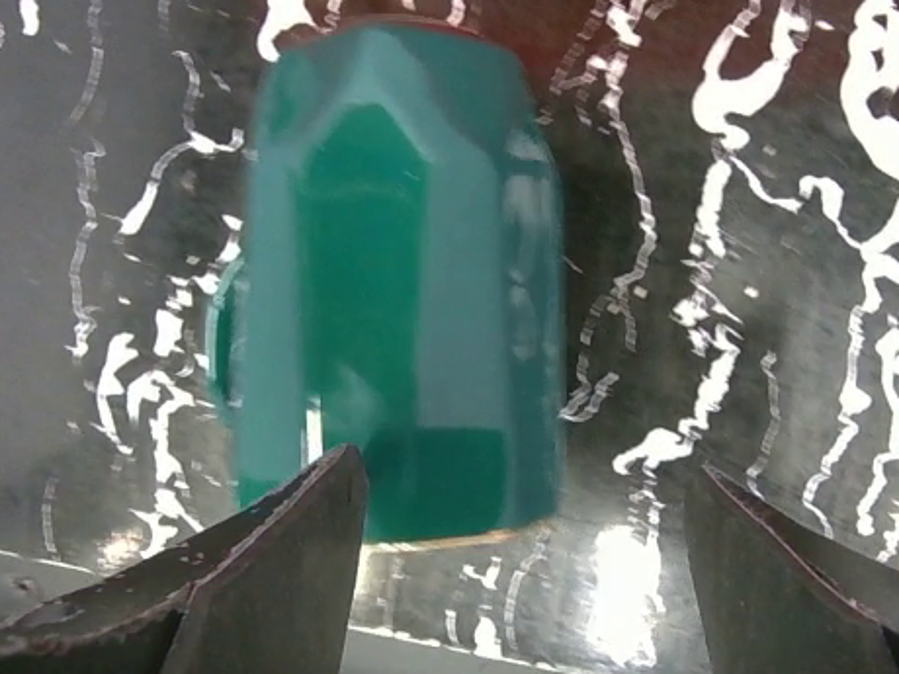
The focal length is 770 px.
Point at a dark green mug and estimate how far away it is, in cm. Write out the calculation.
Position in the image: (411, 301)
Edge pixels: (385, 22), (385, 542)
Size in pixels = 542 - 22 = 520 px
True size ≈ 10.9 cm
Distance from the camera = focal length · true size / size in pixels = 770 · 10.9 / 520 = 16.1 cm
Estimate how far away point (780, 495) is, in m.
0.227
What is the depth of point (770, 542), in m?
0.101
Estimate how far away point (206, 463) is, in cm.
25.1
